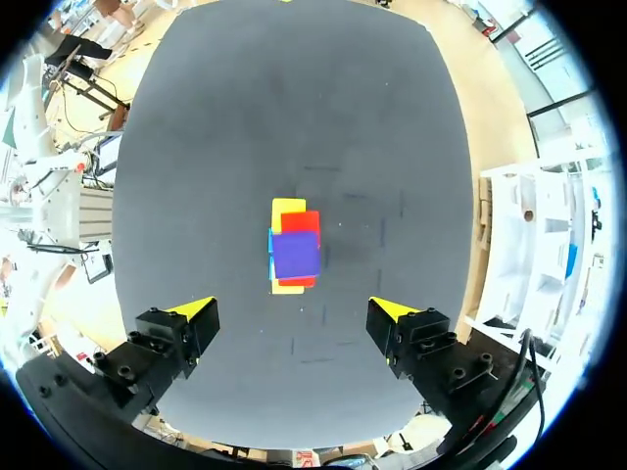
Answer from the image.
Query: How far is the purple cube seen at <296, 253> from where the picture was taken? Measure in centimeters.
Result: 15.6 cm.
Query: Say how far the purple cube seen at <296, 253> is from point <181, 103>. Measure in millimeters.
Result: 323 mm.
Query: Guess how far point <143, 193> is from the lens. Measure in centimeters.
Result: 26.5 cm.
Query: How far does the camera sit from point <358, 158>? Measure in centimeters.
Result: 28.2 cm.
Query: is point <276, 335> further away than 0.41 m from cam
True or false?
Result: False.
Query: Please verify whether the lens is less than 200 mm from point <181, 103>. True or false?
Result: False.
